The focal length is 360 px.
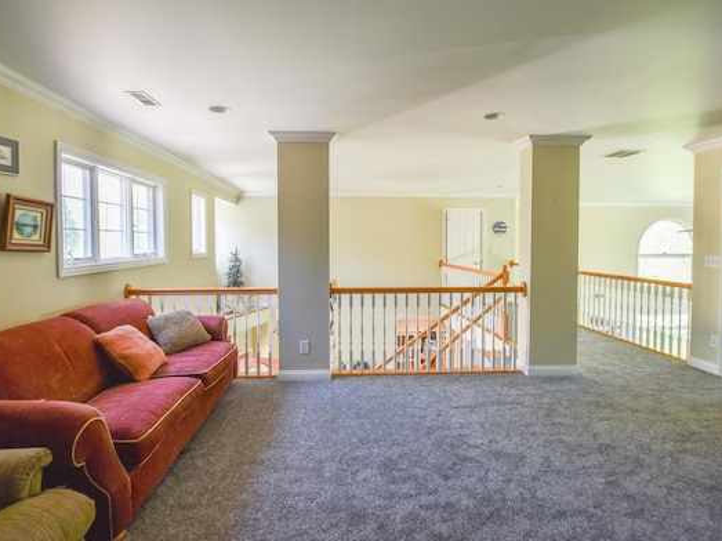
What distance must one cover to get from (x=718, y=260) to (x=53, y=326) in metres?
6.03

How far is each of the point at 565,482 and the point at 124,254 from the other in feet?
13.6

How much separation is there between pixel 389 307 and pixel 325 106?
5.04 meters

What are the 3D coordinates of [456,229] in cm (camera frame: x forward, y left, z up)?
(765, -194, 84)

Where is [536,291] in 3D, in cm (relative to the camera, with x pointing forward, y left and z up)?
(386, -179, -22)

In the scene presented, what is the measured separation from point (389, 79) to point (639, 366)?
4181 mm

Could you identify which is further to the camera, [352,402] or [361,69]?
[352,402]

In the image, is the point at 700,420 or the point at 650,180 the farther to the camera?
the point at 650,180

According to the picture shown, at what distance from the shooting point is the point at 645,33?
197cm

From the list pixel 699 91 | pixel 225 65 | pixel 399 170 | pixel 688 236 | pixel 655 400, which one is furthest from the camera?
pixel 688 236

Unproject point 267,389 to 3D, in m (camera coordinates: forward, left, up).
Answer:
(3.38, 0.90, -1.13)

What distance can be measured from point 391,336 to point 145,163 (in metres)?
5.24

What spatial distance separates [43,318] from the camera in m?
2.50

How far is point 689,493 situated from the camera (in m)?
2.09

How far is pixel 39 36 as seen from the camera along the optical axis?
1.81 m

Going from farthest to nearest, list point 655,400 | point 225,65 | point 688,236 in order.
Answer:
point 688,236 > point 655,400 > point 225,65

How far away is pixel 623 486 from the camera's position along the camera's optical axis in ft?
6.98

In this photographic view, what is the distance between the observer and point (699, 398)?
3400mm

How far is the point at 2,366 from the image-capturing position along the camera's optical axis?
1753mm

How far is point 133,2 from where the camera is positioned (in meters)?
1.59

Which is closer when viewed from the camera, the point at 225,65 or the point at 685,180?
the point at 225,65

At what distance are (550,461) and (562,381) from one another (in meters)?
1.62

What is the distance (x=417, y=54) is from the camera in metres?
2.10
